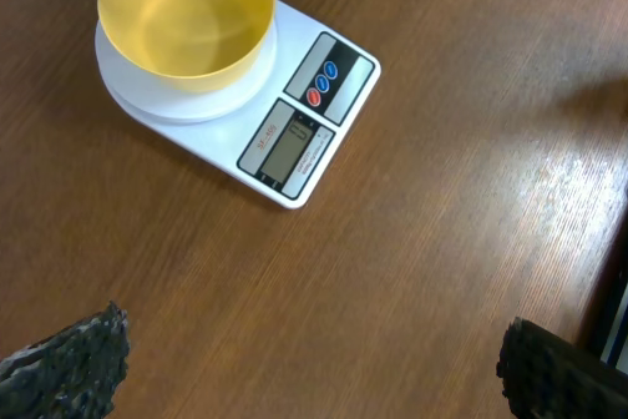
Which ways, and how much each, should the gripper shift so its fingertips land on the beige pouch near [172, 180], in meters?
I'd need a view that shows the beige pouch, and this one doesn't.
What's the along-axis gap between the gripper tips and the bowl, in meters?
Approximately 0.273 metres
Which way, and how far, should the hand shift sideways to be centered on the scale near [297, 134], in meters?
Left: 0.019 metres
